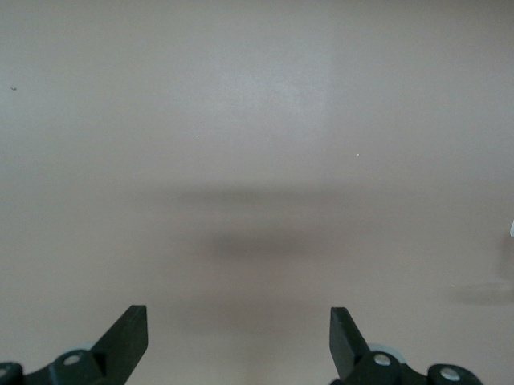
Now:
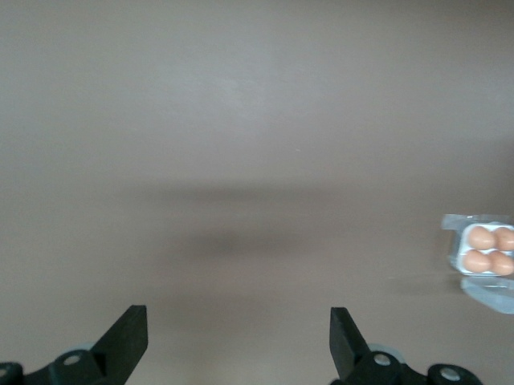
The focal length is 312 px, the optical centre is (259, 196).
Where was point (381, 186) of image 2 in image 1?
[443, 191]
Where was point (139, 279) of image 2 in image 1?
[198, 282]
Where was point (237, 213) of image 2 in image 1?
[295, 218]
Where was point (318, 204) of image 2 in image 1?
[377, 209]
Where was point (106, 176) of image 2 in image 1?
[169, 181]
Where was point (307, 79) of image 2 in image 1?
[368, 83]
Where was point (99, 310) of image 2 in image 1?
[160, 310]
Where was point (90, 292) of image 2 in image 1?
[151, 293]
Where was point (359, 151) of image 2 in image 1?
[421, 156]
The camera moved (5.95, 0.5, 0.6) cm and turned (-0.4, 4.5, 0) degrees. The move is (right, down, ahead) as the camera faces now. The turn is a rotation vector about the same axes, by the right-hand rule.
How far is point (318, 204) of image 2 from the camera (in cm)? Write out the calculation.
Match in image 1: (377, 209)
Lens distortion: small
Corrected for the turn = (377, 209) rotated by (0.4, -4.5, 0) degrees = (350, 207)
Disparity in x = 350 - 318 = 32 px
Pixels from centre = 350 - 259 = 91 px
Depth = (focal length * move right - pixels from centre * move ahead) / disparity = (312 * 5.95 - 91 * 0.6) / 32 = (1856.4 - 54.6) / 32 = 1801.8 / 32 = 56.3 cm
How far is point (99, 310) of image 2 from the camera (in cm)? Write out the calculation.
Match in image 1: (160, 310)
Lens distortion: small
Corrected for the turn = (160, 310) rotated by (0.4, -4.5, 0) degrees = (133, 311)
Disparity in x = 133 - 99 = 34 px
Pixels from centre = 133 - 259 = -126 px
Depth = (focal length * move right - pixels from centre * move ahead) / disparity = (312 * 5.95 - (-126) * 0.6) / 34 = (1856.4 - (-75.6)) / 34 = 1932 / 34 = 56.8 cm
